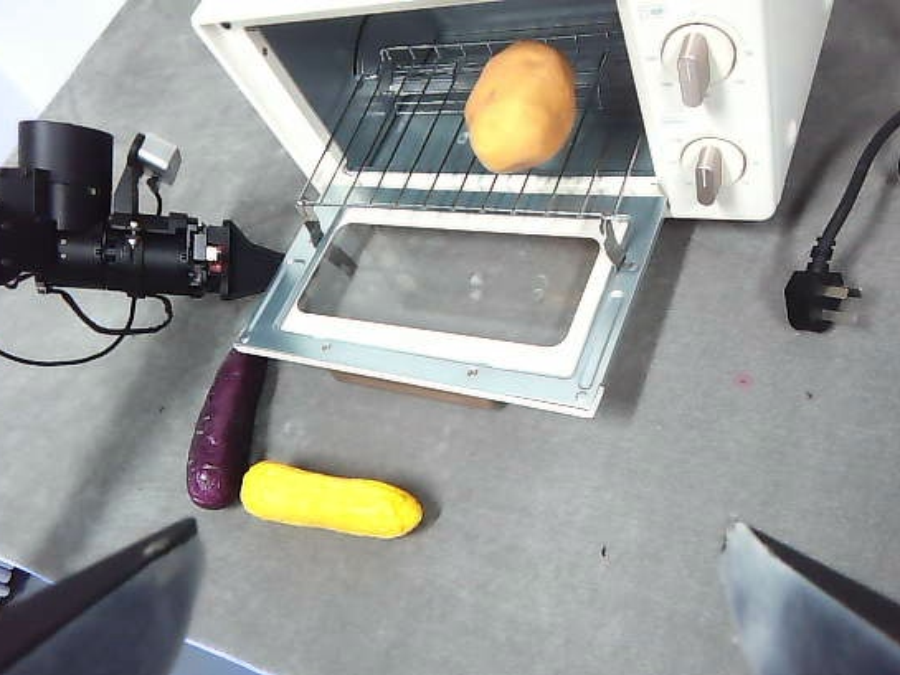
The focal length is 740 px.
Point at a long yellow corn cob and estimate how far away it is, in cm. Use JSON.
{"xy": [331, 500], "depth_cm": 47.4}
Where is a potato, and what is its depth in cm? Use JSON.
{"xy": [521, 106], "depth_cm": 43.8}
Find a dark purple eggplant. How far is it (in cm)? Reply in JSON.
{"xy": [225, 428], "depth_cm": 54.3}
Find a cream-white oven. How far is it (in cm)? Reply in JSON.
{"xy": [750, 101], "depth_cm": 39.1}
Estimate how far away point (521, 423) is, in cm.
49.7
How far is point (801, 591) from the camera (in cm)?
10.7
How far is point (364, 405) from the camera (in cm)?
55.2
